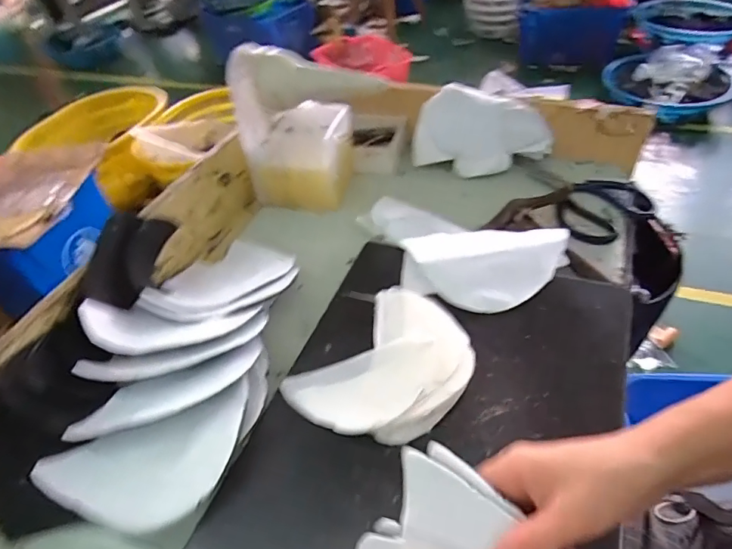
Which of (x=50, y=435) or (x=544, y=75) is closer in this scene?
(x=50, y=435)

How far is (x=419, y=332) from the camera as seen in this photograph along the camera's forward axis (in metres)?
0.46

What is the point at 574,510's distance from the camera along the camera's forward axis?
273 millimetres

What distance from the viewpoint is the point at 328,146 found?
646 mm

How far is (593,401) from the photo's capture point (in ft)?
1.34

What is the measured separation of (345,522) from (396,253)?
0.29m

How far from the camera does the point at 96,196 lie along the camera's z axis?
4.688ft

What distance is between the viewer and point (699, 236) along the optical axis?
5.169ft

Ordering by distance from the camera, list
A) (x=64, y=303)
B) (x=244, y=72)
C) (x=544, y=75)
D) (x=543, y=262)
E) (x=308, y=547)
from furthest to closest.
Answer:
(x=544, y=75), (x=244, y=72), (x=543, y=262), (x=64, y=303), (x=308, y=547)

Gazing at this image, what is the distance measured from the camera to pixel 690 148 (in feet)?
6.47

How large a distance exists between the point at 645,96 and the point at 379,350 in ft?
7.62

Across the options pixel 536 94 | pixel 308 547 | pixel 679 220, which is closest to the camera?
pixel 308 547

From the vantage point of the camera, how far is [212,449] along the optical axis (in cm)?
40.1

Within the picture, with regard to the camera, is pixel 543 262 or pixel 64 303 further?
pixel 543 262

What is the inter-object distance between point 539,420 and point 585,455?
115 mm

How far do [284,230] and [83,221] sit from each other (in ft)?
3.32

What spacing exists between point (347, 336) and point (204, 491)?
18.5cm

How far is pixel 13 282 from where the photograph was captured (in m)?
1.29

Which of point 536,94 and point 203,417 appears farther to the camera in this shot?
point 536,94

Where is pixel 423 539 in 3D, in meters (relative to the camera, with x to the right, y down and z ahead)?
(0.038, 0.174, 0.316)

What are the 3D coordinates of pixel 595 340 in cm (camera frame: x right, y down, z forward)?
(22.0, 6.3, 45.4)

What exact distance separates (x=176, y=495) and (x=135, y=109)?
76.46 inches

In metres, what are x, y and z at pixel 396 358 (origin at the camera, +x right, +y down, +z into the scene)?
(0.028, 0.076, 0.438)
